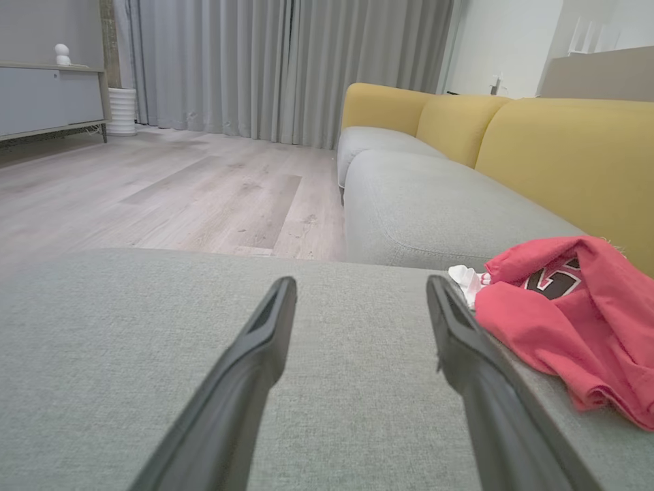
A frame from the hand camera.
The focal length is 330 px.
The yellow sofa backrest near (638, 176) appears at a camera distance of 69 cm.
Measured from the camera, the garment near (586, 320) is 25 cm away.
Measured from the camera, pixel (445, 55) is 311 cm away.
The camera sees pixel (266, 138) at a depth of 350 cm.
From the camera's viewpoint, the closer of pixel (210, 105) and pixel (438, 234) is pixel (438, 234).
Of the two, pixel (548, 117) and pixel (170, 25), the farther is pixel (170, 25).
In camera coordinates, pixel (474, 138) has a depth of 157 cm.
